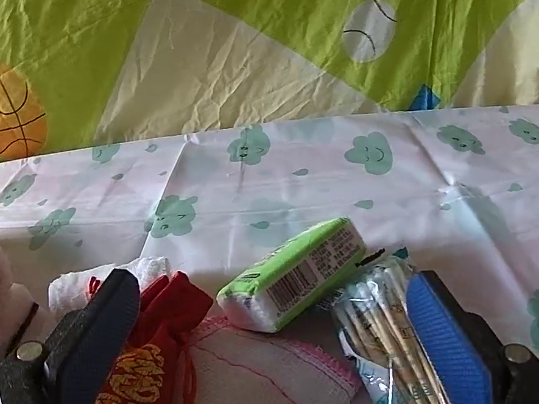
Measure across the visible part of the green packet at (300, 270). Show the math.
Physical size ≈ 7.8 cm
Opposite edges: (231, 322), (356, 230)
Apparent size = √((356 - 231)² + (322 - 230)²) = 155 px
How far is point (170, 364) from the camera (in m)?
0.125
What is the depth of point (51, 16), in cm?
32.5
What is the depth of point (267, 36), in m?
0.379
